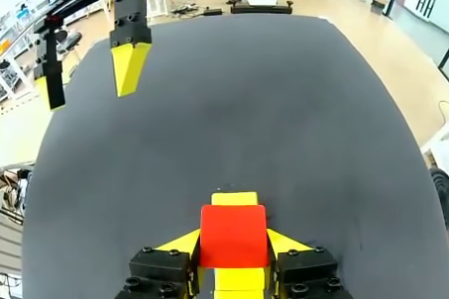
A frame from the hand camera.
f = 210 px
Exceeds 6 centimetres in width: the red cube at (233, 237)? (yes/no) no
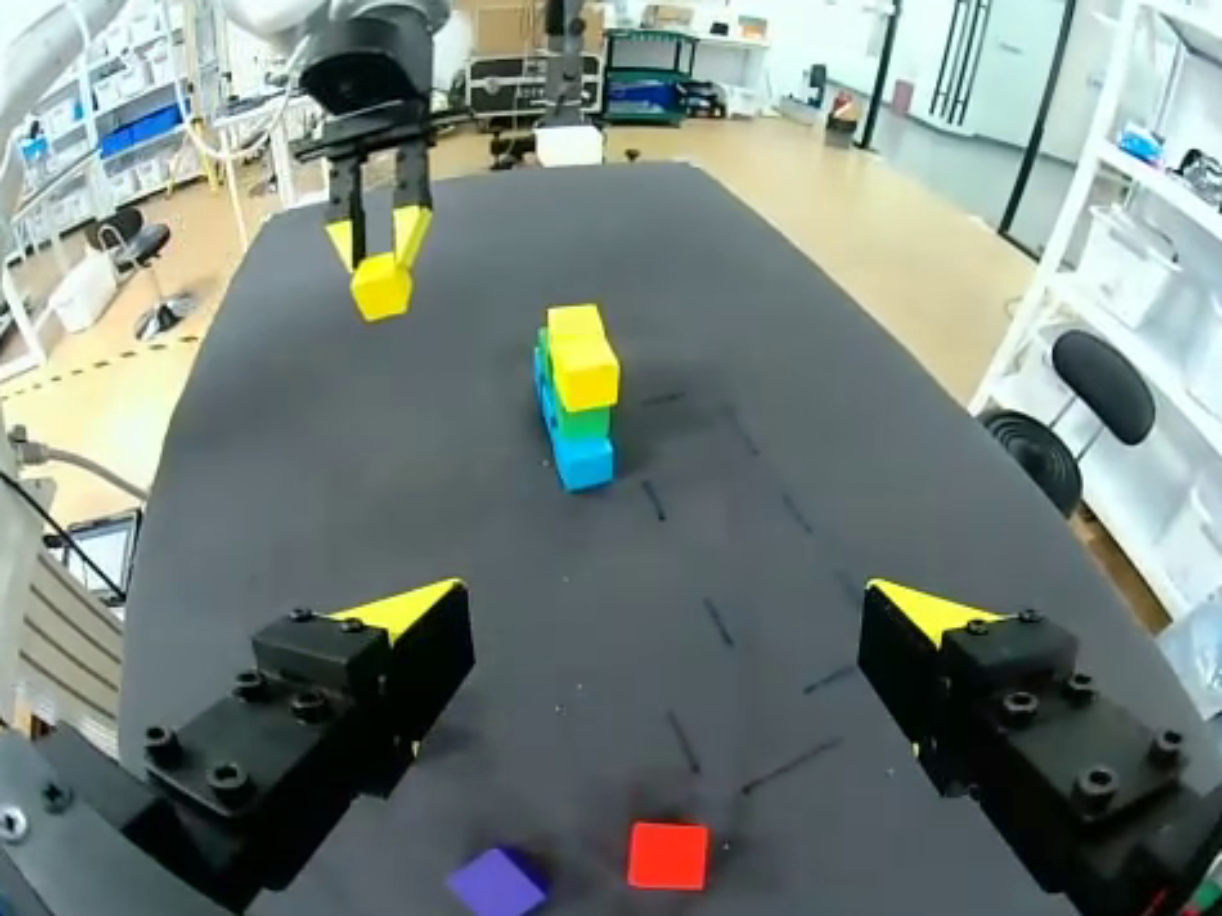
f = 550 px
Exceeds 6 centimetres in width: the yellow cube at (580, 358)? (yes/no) no
